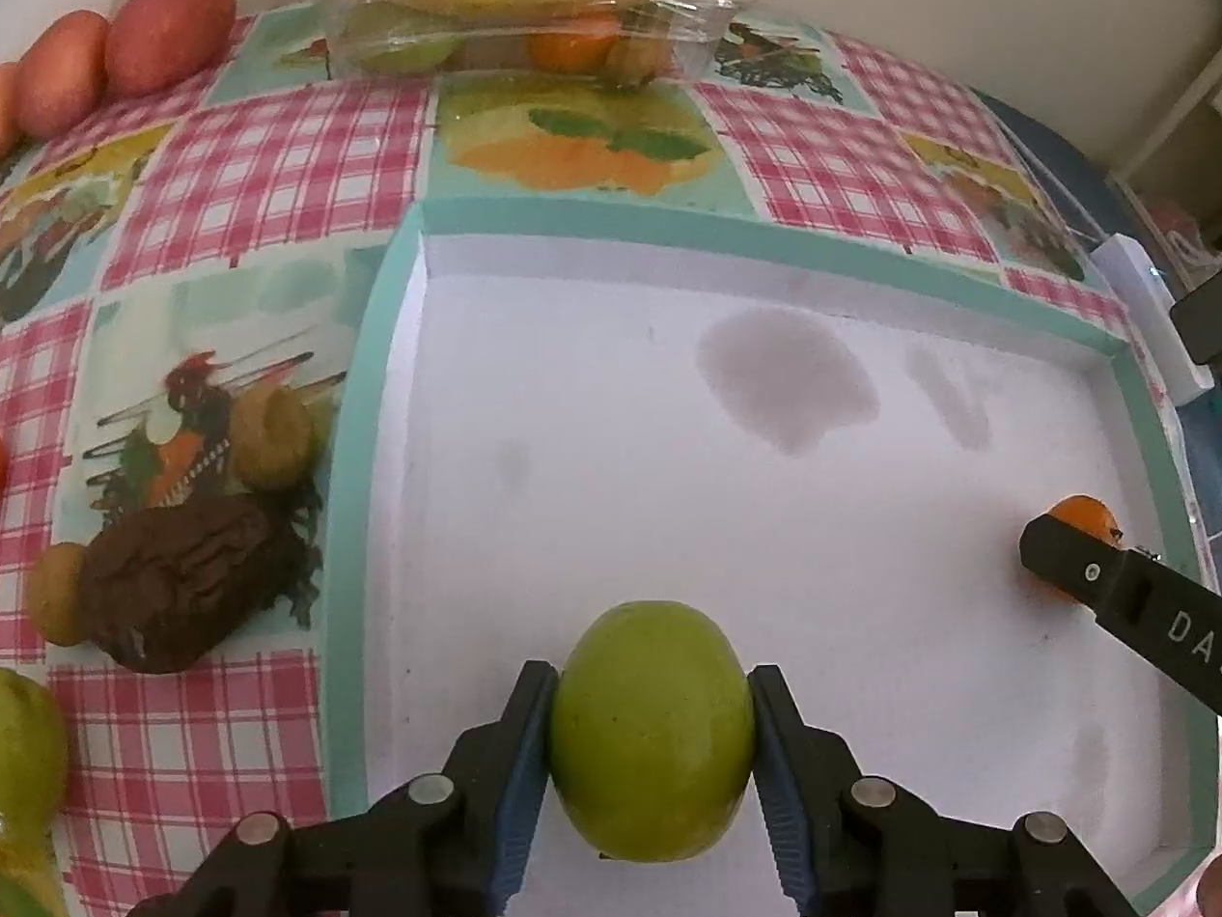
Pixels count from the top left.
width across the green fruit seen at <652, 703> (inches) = 1.4
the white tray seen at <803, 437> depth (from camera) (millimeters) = 164
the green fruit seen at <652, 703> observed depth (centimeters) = 9.3
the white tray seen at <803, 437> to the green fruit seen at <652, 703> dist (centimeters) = 9.9
